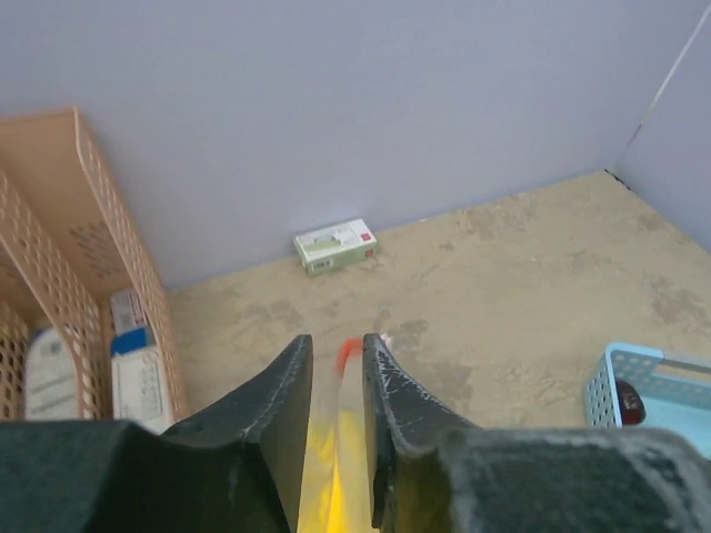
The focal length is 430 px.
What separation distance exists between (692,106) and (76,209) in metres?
0.922

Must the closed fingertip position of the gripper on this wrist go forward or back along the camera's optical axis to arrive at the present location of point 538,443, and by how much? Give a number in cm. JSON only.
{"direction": "back", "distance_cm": 11.6}

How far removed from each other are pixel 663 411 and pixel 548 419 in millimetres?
145

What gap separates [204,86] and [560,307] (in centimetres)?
53.9

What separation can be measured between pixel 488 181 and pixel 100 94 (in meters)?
0.567

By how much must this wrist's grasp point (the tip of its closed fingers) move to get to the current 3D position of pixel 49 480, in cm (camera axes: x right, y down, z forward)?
(-1.6, -0.9, -11.5)

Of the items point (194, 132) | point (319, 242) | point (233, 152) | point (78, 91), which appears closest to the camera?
point (78, 91)

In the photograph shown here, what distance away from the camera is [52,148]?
417 mm

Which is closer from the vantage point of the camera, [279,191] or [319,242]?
[279,191]

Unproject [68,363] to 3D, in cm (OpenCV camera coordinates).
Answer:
(-31.8, 10.1, 46.5)

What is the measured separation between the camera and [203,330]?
1.857ft

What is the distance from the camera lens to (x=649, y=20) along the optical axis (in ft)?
2.063

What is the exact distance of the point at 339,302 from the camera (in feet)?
1.986

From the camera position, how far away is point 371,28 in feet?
1.556

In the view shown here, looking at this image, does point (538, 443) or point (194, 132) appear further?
point (194, 132)

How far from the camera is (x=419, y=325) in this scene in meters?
0.586

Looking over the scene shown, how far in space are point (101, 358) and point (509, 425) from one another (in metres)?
0.488

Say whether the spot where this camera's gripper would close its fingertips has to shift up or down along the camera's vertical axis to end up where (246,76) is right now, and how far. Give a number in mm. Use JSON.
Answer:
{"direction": "up", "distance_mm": 232}

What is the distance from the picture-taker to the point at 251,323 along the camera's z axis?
1.892 feet

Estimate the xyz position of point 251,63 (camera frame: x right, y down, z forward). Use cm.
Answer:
(-11.5, -21.7, 45.1)

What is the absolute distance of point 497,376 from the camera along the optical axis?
1.772ft

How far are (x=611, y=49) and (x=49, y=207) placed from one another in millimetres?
776

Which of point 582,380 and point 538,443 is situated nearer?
point 538,443

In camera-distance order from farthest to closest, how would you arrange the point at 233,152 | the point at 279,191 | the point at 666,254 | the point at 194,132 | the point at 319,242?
the point at 666,254 → the point at 319,242 → the point at 279,191 → the point at 233,152 → the point at 194,132

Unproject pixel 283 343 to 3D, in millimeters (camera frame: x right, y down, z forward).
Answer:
(-100, 95, 558)

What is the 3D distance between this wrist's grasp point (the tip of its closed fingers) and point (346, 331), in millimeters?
431

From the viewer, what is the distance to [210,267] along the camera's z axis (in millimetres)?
621
